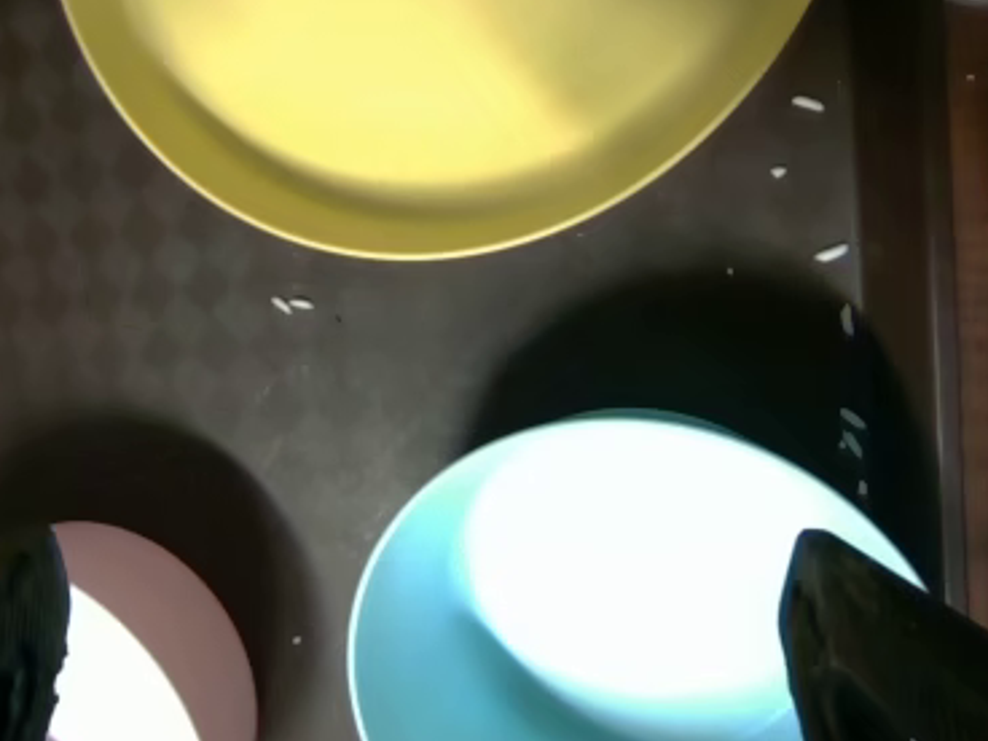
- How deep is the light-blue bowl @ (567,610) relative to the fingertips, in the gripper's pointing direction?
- About 95 mm along the axis.
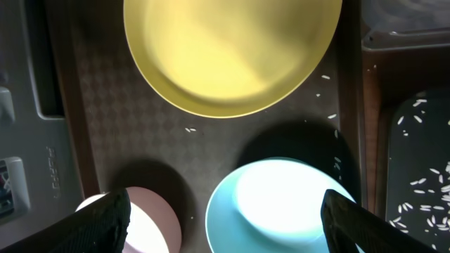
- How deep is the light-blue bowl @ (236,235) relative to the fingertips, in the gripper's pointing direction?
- About 79 mm along the axis.
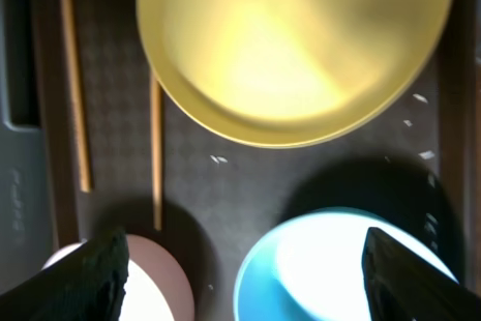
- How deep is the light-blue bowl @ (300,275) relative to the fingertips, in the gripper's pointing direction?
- About 93 mm along the axis.
